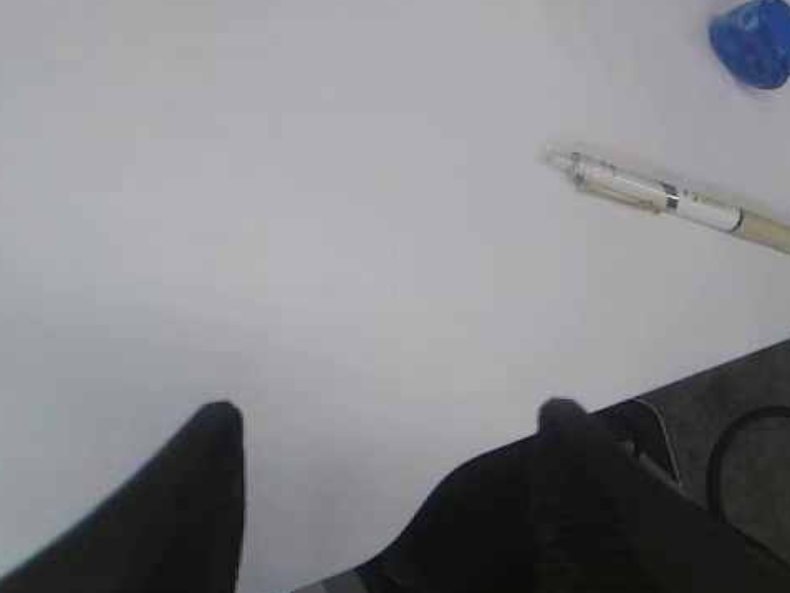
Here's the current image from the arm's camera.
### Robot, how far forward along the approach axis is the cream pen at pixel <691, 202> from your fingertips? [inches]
Something like 10.0 inches.

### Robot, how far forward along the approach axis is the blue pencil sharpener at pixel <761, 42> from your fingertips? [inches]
Something like 10.9 inches.

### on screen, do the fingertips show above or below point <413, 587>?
In the photo, the fingertips are above point <413, 587>.

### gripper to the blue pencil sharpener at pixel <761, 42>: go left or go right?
Right, I think.

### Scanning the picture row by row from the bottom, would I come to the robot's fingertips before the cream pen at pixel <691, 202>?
Yes.

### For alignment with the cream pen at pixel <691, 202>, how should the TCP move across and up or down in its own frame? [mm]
Go 140 millimetres to the right and 43 millimetres down.

